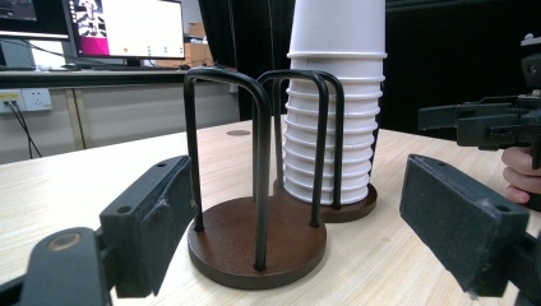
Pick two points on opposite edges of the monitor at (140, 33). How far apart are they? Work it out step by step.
Actual size ≈ 49.2 cm
Opposite edges: (72, 33), (183, 33)
Apparent size = 183 − 72 = 111 px
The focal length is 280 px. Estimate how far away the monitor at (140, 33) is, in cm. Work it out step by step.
Depth = focal length × actual size ÷ apparent size = 280 × 49.2 ÷ 111 = 124.1 cm
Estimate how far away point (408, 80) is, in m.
0.818
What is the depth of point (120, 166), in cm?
37.9
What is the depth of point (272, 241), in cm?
20.2
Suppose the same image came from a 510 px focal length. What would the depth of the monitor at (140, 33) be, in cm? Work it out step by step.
Depth = focal length × actual size ÷ apparent size = 510 × 49.2 ÷ 111 = 226.1 cm
